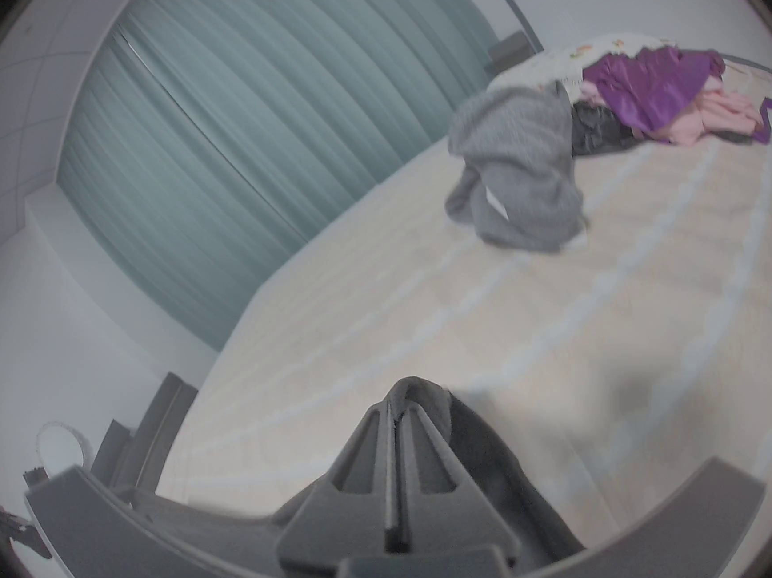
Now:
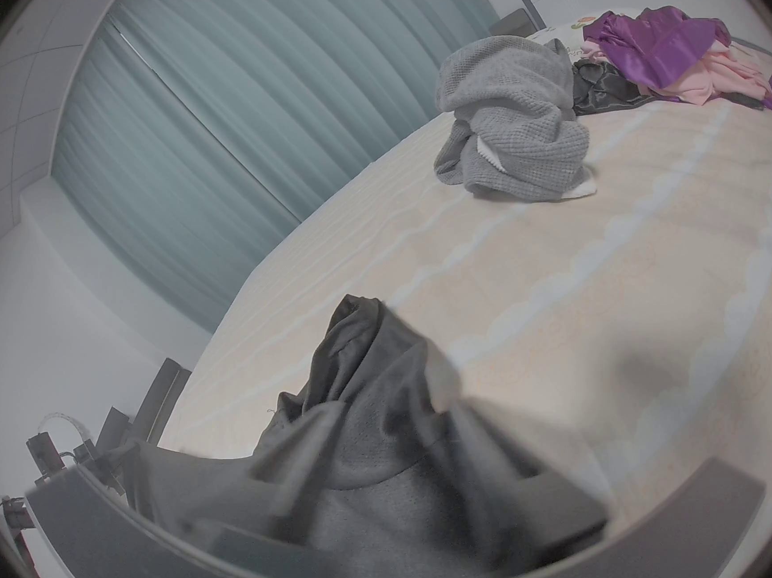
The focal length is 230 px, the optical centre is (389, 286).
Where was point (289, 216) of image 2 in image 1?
[292, 232]
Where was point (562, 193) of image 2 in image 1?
[559, 244]
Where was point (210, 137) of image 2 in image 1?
[214, 155]
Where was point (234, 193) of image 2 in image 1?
[238, 210]
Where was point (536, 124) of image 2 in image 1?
[540, 189]
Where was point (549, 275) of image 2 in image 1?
[547, 322]
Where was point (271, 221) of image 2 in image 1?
[275, 237]
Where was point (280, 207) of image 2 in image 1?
[284, 223]
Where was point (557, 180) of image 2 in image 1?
[555, 235]
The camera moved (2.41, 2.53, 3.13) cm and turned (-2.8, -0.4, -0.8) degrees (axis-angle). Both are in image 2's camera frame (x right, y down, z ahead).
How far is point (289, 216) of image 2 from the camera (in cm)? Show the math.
Same point in image 1: (292, 232)
Lens distortion: small
With the camera's turn undone = (292, 232) rotated by (2.8, 0.4, 0.8) degrees = (293, 219)
Shift in x = 293 - 289 = 4 px, too small to triangulate
Depth ≈ 136.3 cm
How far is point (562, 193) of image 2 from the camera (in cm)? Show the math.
Same point in image 1: (559, 244)
Lens distortion: too large to triangulate
Depth ≈ 12.7 cm
